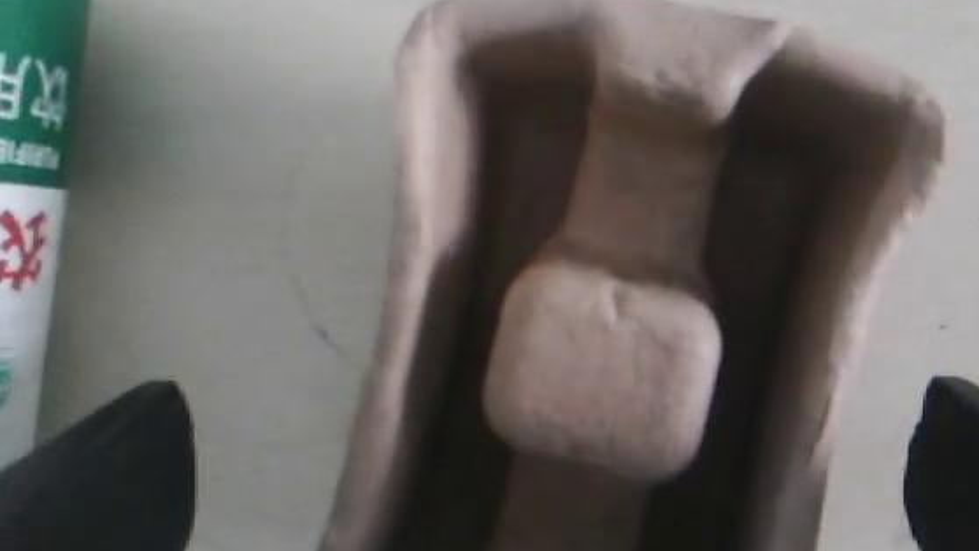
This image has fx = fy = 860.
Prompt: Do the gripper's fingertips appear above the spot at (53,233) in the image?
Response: no

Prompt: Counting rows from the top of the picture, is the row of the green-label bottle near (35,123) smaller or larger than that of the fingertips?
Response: smaller

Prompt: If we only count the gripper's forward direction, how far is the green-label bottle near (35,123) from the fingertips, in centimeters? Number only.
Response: 2.3

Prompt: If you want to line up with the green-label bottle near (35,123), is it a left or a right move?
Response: left

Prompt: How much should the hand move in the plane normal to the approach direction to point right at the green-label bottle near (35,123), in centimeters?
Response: 7.6 left and 3.9 up

